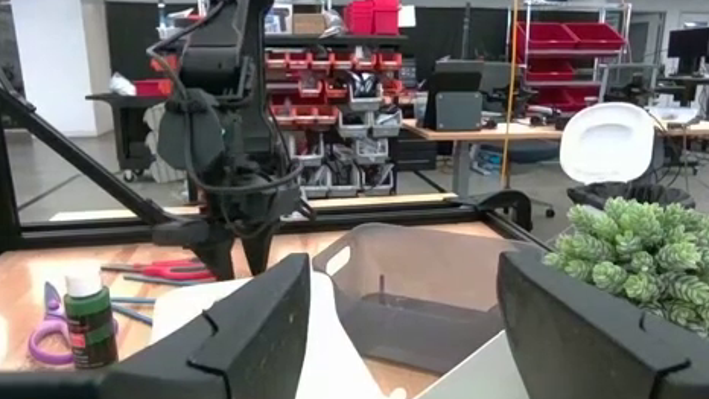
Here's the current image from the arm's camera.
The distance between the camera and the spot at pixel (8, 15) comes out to 433 cm.
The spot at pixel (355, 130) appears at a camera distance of 224 cm.
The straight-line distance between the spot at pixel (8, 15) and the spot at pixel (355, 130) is 399 cm.
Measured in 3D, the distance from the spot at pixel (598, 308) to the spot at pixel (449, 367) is 37 cm.
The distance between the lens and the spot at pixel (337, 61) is 219 cm.
